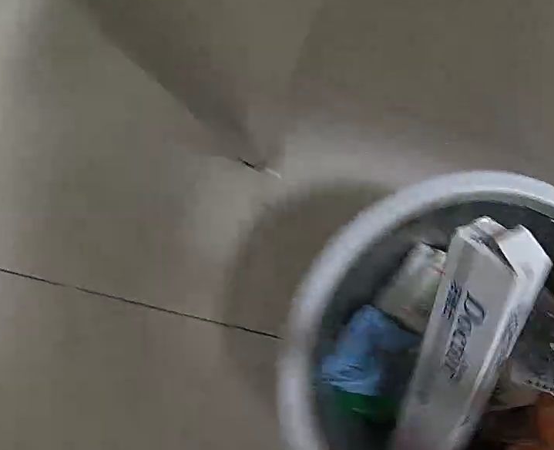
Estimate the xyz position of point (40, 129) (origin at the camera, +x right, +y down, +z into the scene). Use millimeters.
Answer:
(-320, -145, 577)

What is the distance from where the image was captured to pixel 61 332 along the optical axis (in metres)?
0.537

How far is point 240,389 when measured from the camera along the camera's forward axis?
0.513m

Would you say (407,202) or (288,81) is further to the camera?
(288,81)

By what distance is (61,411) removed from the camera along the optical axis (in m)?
0.524

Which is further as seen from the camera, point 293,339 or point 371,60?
point 371,60

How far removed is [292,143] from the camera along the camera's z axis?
548 mm

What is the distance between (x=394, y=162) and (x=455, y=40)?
0.197 m

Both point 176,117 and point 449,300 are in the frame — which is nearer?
point 449,300

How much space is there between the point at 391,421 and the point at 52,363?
1.372 feet

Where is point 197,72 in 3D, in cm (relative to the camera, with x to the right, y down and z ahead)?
(-10.4, -19.3, 57.0)

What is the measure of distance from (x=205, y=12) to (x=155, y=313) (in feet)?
1.269

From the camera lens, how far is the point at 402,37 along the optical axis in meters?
0.561

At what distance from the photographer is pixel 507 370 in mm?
292

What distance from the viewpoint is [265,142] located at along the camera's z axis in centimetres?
54.9

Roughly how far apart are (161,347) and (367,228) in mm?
331

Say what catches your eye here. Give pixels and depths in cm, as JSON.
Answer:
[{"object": "blue bag", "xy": [363, 354], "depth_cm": 37.4}]

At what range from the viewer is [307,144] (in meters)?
0.547
